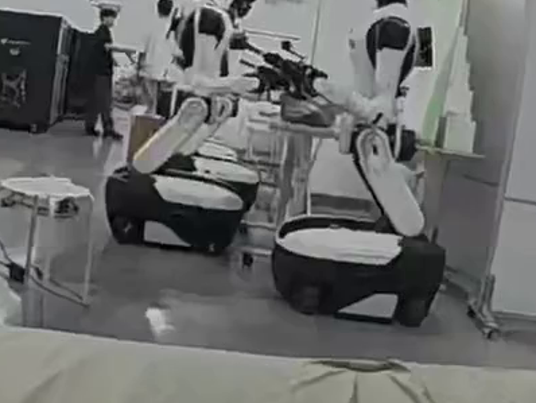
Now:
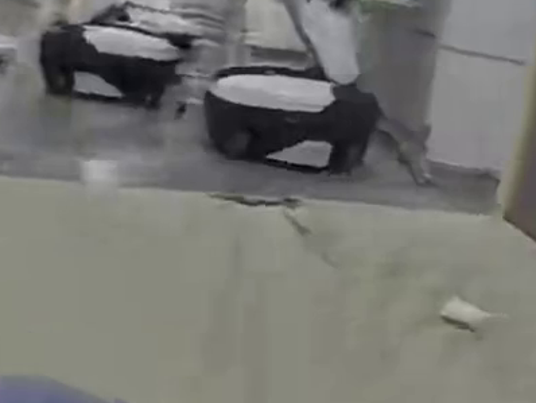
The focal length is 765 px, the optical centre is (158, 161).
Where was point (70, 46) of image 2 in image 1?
[139, 195]
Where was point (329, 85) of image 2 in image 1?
[396, 237]
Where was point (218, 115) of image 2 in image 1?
[287, 267]
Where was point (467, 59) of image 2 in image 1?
[529, 209]
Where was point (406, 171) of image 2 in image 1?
[472, 322]
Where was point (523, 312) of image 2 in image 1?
out of view
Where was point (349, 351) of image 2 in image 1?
out of view
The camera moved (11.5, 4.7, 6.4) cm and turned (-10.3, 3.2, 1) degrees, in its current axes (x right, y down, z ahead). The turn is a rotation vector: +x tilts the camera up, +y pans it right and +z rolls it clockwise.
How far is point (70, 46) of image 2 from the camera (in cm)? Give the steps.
In image 1: (139, 195)
Lens distortion: small
Without the rotation = (139, 195) rotated by (10.3, -3.2, -1) degrees = (95, 57)
Disparity in x = 95 - 70 = 25 px
Pixels from centre = 95 - 158 = -63 px
Depth = (focal length × move right - pixels from centre × move ahead) / disparity = (765 × 11.5 - (-63) × 6.4) / 25 = (8797.5 - (-403.2)) / 25 = 9200.7 / 25 = 368.0 cm
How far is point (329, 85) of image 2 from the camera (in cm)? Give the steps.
In image 1: (396, 237)
Lens distortion: too large to triangulate
Depth by eye ≈ 302.7 cm
